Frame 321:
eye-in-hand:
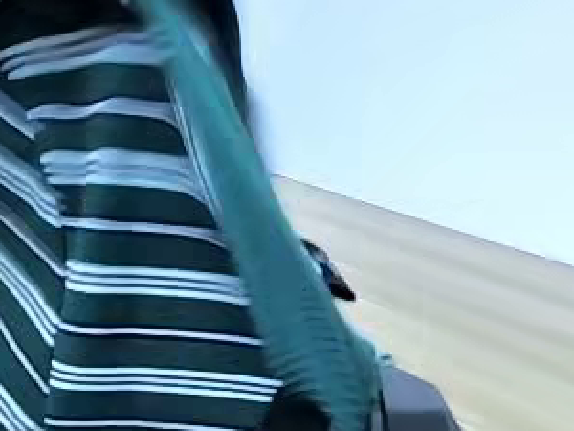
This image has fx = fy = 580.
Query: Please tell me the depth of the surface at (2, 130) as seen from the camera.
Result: About 20.7 cm.
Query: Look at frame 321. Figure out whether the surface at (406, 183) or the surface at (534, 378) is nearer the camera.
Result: The surface at (534, 378).
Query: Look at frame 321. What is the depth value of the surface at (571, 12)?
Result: About 70.4 cm.
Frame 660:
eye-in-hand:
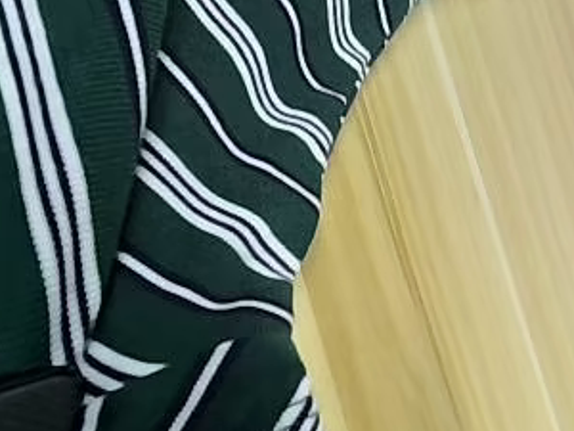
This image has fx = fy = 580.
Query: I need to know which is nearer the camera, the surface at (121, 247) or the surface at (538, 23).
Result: The surface at (121, 247).
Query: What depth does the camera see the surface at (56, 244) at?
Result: About 9.8 cm.
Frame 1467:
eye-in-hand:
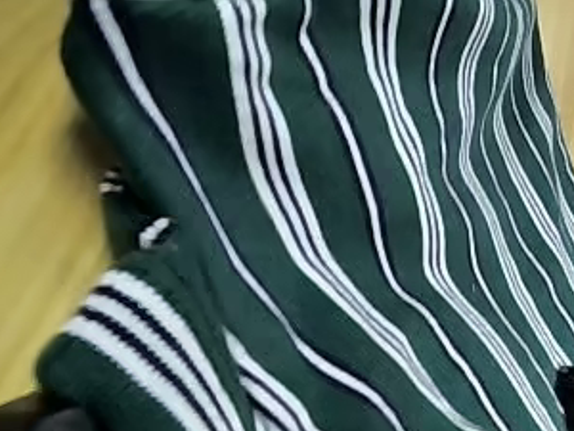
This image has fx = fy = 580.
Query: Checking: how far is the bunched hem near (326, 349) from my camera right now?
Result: About 11.8 cm.
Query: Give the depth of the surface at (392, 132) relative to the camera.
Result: About 14.7 cm.
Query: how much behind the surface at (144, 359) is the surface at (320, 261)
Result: About 4.4 cm.
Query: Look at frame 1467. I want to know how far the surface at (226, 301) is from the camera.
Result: About 10.3 cm.
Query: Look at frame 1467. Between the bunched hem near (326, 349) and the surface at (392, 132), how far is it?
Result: About 5.8 cm.
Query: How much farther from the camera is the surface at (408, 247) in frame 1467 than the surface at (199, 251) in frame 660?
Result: 3.0 cm.
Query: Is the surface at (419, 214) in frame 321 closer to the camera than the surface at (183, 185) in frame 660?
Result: No.
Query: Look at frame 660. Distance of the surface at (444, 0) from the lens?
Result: About 22.4 cm.
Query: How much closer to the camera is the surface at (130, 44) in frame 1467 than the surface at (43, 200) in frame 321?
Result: 10.0 cm.
